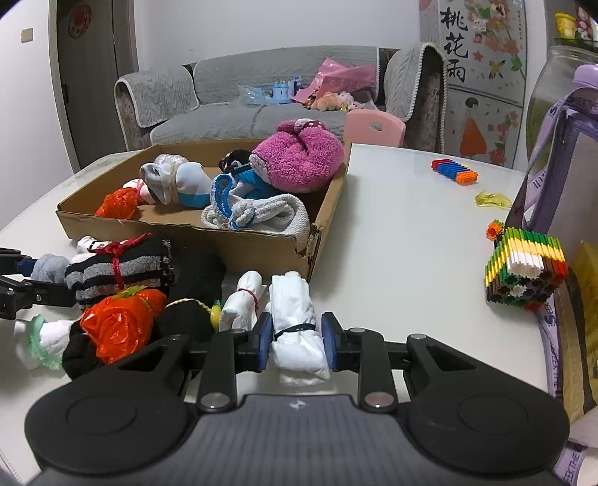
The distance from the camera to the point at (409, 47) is 79.9 cm.
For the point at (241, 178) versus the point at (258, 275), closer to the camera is the point at (258, 275).
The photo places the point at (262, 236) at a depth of 17.1 cm.
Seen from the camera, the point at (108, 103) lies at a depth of 158.4 cm.
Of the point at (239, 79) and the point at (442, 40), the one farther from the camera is the point at (239, 79).
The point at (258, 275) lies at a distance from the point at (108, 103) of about 237.6 cm.
